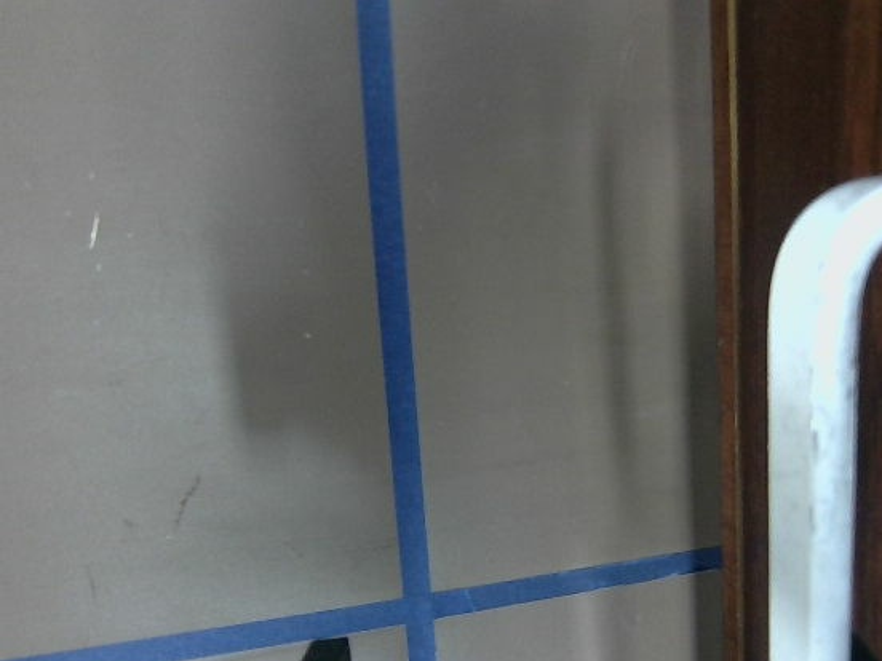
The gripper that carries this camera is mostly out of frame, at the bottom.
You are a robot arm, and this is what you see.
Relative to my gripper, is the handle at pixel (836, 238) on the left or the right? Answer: Right.
